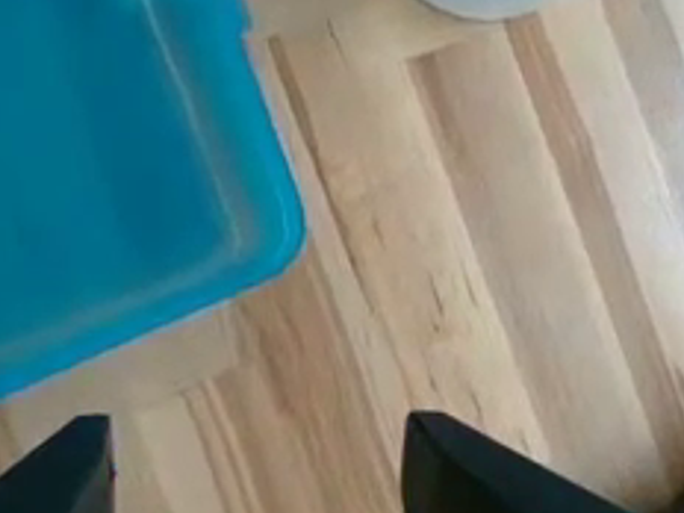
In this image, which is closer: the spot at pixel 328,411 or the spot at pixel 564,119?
the spot at pixel 328,411
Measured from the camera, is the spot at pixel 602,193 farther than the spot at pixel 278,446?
yes
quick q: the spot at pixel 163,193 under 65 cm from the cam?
yes
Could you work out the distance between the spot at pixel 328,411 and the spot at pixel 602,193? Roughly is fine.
13 cm
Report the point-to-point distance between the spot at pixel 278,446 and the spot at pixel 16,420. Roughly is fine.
8 cm
